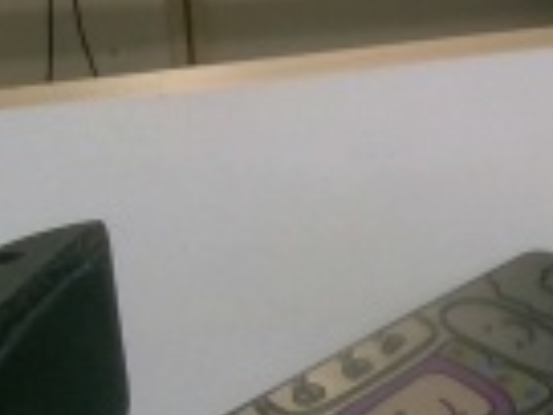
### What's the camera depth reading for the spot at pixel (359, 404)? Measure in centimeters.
21.3

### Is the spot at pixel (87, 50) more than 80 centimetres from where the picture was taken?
Yes

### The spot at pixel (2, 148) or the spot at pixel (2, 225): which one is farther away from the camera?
spot at pixel (2, 148)

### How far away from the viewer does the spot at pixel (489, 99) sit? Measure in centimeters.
43.0

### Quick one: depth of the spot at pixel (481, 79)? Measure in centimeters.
45.4

